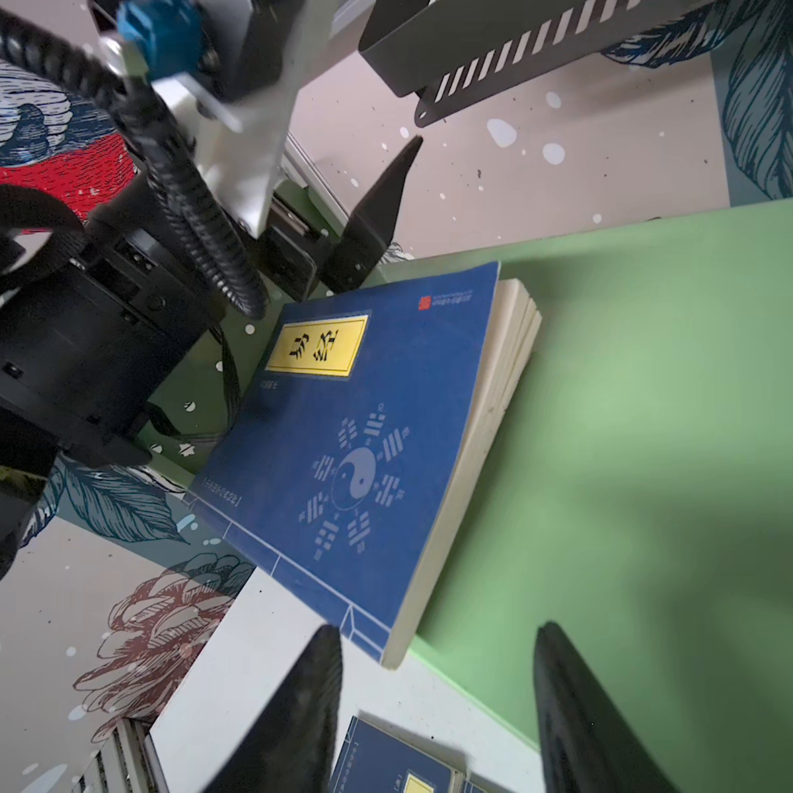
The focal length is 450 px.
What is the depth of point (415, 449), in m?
0.163
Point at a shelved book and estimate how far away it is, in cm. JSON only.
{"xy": [336, 480], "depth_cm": 18.4}
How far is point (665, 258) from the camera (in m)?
0.185
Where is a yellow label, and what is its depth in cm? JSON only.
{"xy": [318, 348], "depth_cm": 24.2}
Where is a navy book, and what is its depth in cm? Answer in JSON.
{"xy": [380, 764], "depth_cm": 39.1}
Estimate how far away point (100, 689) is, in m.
0.609
